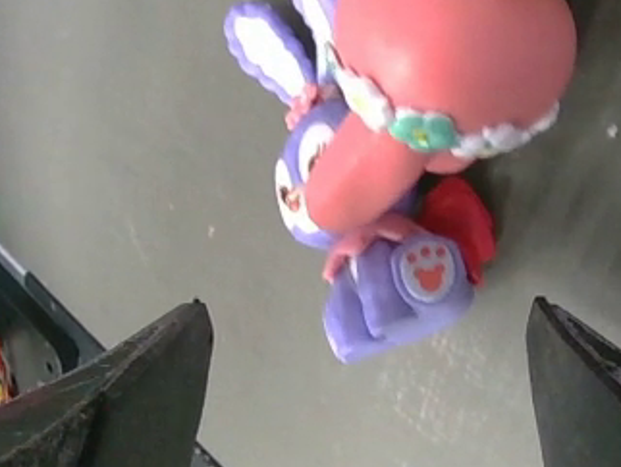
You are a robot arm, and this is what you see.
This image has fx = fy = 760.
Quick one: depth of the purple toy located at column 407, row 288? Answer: Maybe 14.7 centimetres.
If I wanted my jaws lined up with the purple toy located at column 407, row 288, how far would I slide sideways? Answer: About 0.8 centimetres right, I think.
